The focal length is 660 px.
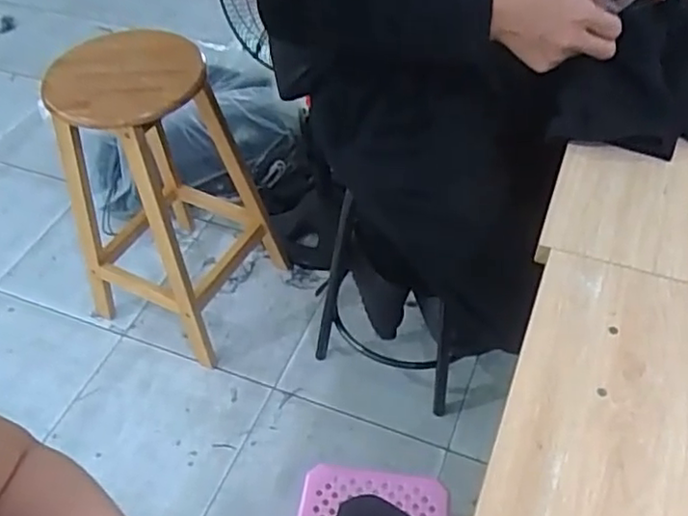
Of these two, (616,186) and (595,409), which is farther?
(616,186)

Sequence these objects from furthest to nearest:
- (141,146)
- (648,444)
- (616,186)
(141,146), (616,186), (648,444)

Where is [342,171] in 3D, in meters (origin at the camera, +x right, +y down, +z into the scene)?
(-0.002, -0.124, 0.945)

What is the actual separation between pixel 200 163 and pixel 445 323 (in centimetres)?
72.2

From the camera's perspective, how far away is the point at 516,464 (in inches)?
19.94

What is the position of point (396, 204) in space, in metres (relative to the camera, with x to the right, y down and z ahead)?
(0.074, -0.074, 0.925)

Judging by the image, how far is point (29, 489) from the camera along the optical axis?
1.163ft

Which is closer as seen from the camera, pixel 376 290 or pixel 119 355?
pixel 376 290

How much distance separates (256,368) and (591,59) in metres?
0.984

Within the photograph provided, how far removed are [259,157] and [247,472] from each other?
80.8 centimetres

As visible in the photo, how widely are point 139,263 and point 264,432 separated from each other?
1.998 ft

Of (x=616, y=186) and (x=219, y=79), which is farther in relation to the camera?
(x=219, y=79)

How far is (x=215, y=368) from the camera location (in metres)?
1.464

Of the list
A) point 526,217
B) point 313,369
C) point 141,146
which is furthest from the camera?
point 313,369

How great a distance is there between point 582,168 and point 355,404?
82.4 centimetres

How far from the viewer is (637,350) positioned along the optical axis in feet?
1.859

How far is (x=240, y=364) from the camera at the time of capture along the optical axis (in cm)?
147.7

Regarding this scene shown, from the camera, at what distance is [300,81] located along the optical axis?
0.904 meters

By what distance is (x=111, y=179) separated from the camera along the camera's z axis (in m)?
1.645

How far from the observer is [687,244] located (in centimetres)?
64.3

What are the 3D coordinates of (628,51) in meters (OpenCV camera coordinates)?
(0.317, -0.230, 0.732)

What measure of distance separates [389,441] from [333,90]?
768 mm

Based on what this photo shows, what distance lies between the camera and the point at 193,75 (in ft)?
3.710
